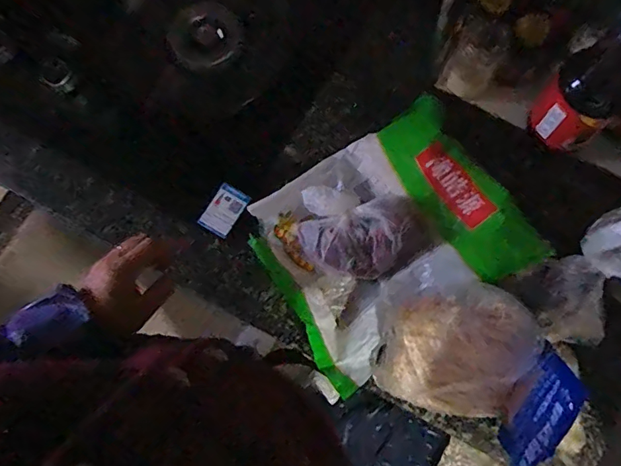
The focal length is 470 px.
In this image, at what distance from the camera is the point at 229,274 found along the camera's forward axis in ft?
2.10

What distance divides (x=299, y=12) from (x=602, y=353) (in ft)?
2.06

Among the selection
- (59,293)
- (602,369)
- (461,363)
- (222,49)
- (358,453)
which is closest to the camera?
(59,293)

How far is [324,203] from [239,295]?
17.0 cm

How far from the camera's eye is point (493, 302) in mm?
499

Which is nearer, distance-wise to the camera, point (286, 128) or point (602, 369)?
point (602, 369)

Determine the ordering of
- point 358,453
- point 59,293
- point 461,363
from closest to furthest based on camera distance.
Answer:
point 59,293, point 461,363, point 358,453

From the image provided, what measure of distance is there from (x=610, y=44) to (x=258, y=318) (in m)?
0.51

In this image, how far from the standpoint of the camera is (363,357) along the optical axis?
0.57 metres

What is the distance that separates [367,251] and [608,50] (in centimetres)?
33.7

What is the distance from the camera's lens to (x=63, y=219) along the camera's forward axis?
691 millimetres

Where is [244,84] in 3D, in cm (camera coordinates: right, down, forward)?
(-9.4, -21.6, 68.9)

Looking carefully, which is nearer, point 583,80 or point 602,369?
point 583,80

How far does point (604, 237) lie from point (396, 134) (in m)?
0.28

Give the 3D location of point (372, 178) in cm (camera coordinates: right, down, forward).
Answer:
(8.3, -7.2, 61.7)

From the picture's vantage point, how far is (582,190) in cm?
57.7

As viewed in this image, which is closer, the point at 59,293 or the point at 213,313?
the point at 59,293

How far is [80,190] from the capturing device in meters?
0.68

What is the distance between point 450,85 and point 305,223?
10.75 inches

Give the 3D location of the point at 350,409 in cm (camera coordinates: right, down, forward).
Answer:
(11.5, 49.5, 131.4)

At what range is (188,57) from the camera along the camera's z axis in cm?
65.0

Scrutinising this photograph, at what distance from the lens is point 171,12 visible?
65.6cm

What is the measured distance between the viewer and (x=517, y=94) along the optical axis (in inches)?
23.57
